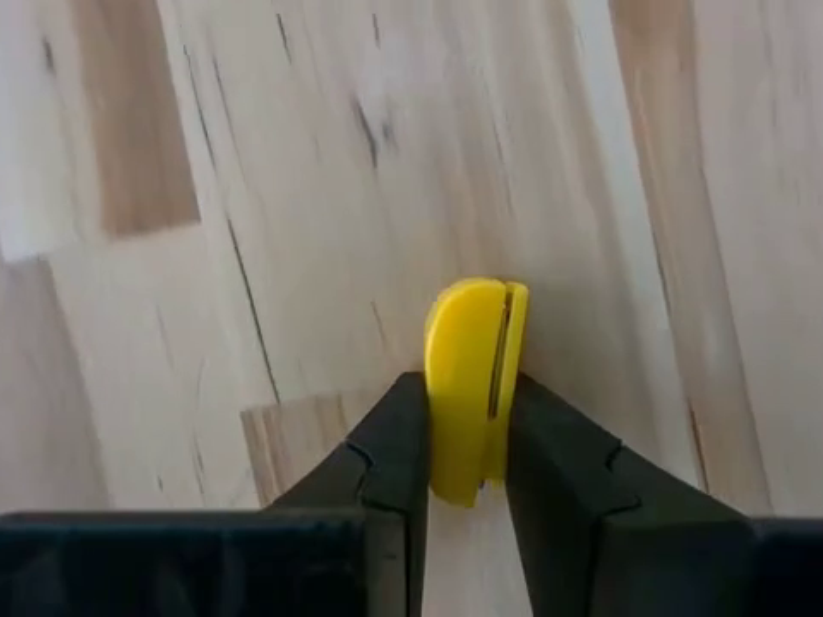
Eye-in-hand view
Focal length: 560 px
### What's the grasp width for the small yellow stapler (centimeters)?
Roughly 1.5 centimetres

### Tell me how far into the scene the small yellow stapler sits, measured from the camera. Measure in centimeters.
Roughly 9.1 centimetres

